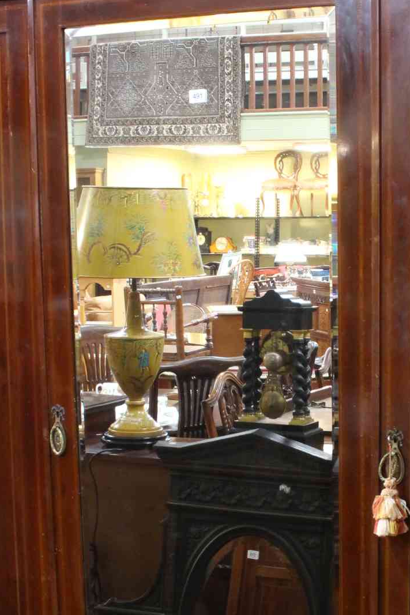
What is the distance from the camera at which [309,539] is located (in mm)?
2069

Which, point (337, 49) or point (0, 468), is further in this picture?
point (0, 468)

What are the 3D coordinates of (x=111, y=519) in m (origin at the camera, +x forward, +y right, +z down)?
(2.24, -0.18, 0.40)

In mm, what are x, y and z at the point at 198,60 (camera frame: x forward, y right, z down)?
(2096, -8, -417)

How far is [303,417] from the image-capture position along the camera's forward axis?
2.06m

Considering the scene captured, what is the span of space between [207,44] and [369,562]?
92cm

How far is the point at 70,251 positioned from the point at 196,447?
0.43 metres

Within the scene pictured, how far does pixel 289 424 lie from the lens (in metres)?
2.08

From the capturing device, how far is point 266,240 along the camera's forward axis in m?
2.06

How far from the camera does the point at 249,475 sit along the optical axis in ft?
7.00

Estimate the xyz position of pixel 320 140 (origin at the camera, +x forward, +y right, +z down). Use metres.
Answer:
(1.99, 0.19, -0.27)

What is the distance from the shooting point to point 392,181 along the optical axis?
1939 mm

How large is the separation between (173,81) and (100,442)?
0.67 meters

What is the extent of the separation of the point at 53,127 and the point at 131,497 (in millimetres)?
687

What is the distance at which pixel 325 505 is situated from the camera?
2041mm

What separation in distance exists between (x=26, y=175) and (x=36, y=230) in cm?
10

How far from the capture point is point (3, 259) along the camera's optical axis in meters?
2.29

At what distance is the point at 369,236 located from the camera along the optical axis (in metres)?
1.96

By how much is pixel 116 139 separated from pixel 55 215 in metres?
0.18
